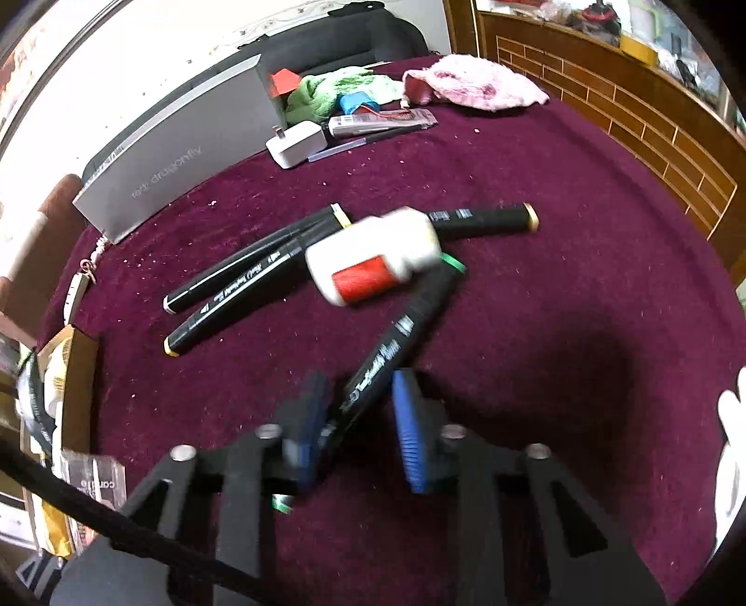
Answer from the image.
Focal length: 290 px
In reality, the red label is 2 cm wide.
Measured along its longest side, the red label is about 3 cm.
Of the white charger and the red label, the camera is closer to the red label.
